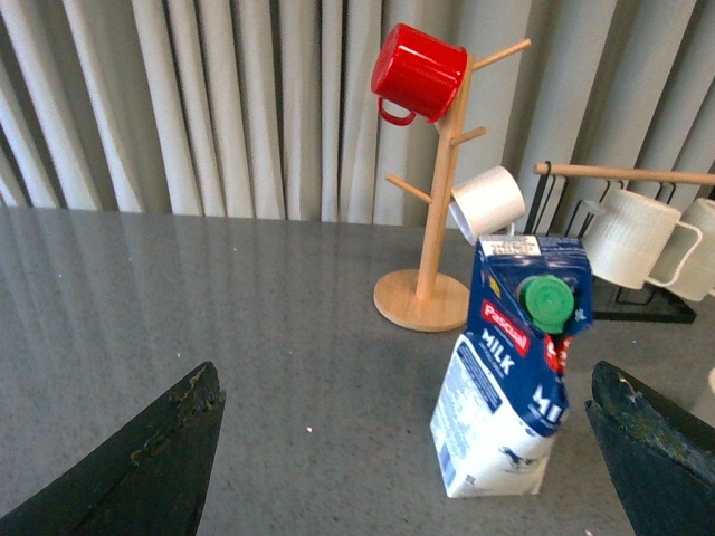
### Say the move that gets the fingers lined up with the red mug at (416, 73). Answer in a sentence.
Relative to where the gripper currently aims, the red mug at (416, 73) lies 4.4 cm to the right and 2.8 cm up.

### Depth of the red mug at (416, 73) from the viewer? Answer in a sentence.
The range from the camera to the red mug at (416, 73) is 39.2 cm.

